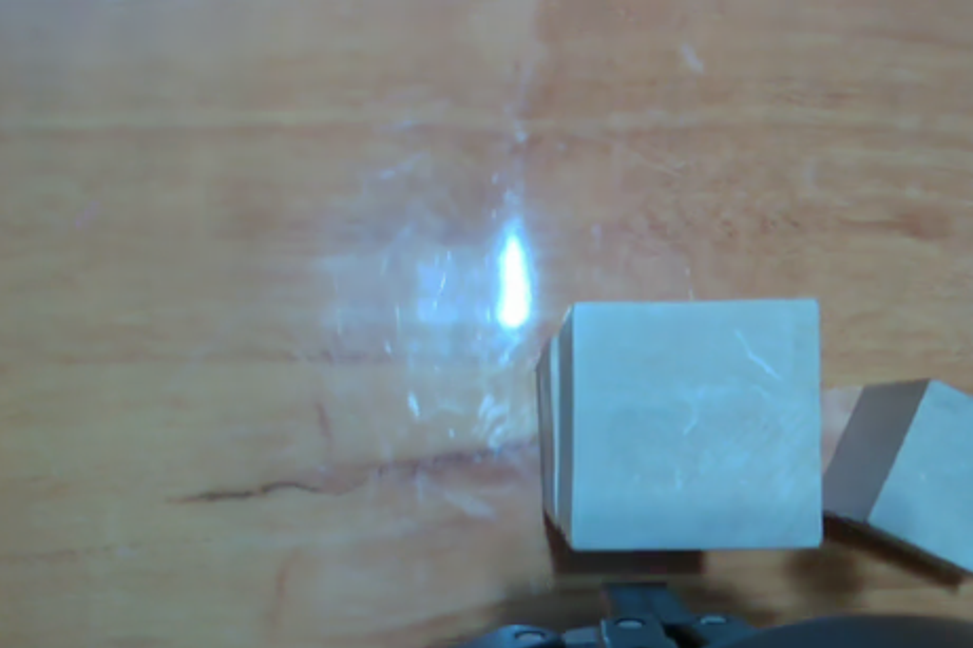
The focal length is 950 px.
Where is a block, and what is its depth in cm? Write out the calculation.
Location: (678, 380)
Edge pixels: (677, 301), (680, 546)
Size in the image = sqrt((680 - 677)^2 + (546 - 301)^2) = 245 px
True size: about 5.7 cm
Distance = focal length * true size / size in the image = 950 * 5.7 / 245 = 22.1 cm
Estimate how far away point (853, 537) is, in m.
0.398
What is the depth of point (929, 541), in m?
0.336
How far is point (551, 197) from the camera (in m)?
0.407
